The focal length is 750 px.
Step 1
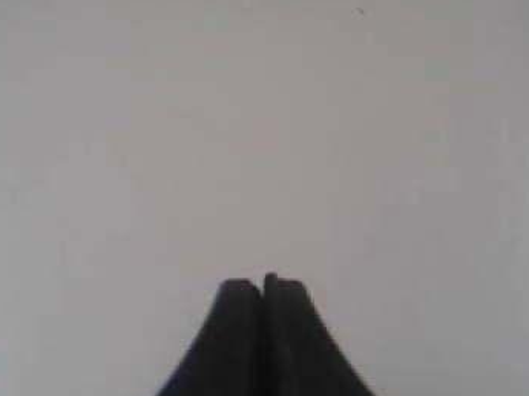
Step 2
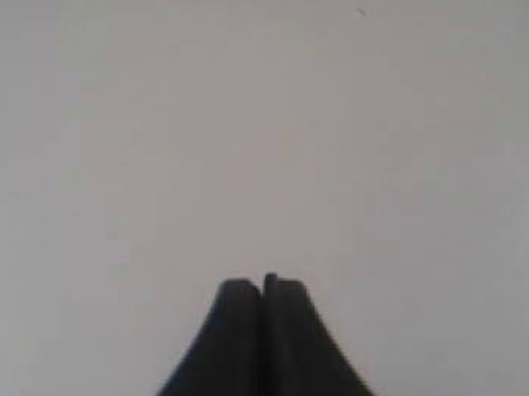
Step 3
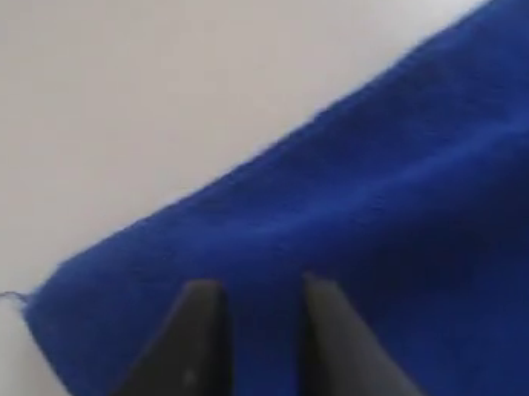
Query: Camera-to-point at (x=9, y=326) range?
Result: 11.1 inches.
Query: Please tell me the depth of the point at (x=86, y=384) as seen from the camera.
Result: 9.8 inches.
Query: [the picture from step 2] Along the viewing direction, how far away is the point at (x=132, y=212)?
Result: 12.6 inches.
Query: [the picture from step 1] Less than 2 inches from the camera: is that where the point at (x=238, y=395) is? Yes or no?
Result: No.
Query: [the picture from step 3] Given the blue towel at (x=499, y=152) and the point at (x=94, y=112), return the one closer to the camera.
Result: The blue towel at (x=499, y=152).
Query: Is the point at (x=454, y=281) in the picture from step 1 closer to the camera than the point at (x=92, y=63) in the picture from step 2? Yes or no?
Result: Yes.
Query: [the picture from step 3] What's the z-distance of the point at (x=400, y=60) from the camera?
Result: 11.7 inches.
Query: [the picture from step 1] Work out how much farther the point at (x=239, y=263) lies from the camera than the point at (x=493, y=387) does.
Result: 1.5 inches.
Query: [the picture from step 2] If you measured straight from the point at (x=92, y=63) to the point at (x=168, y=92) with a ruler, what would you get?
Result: 2.0 inches.
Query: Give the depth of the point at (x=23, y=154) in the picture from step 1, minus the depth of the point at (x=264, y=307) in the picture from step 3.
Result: 4.0 inches.
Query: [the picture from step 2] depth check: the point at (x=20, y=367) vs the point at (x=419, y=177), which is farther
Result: The point at (x=419, y=177).
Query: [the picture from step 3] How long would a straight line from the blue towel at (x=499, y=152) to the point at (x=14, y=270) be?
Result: 7.2 inches.
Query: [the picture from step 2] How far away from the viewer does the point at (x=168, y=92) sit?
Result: 14.7 inches.
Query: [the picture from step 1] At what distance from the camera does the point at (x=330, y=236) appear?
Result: 12.0 inches.
